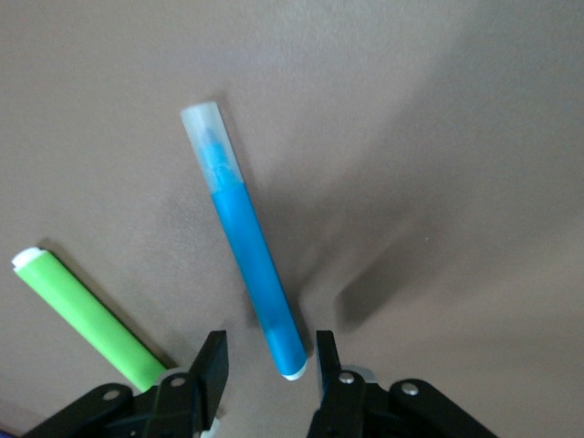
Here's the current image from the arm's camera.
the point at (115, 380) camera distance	0.19 m
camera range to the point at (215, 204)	0.15 m
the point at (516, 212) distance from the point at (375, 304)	0.07 m
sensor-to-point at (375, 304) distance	0.17 m
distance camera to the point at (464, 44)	0.13 m
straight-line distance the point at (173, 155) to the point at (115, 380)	0.13 m
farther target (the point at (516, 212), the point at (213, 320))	the point at (213, 320)
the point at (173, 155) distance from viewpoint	0.15 m
